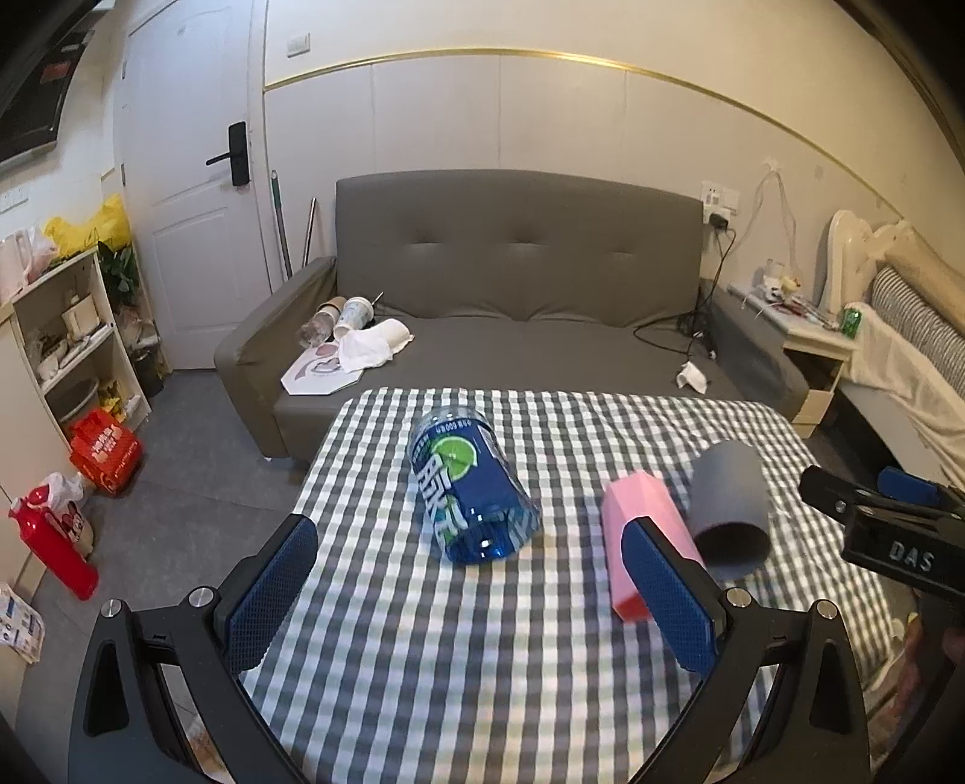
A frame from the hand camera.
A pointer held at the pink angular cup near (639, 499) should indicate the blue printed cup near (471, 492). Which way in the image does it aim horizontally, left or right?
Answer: left
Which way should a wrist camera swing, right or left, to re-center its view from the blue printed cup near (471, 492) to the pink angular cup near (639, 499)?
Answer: right
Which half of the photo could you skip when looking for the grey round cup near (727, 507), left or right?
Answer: left
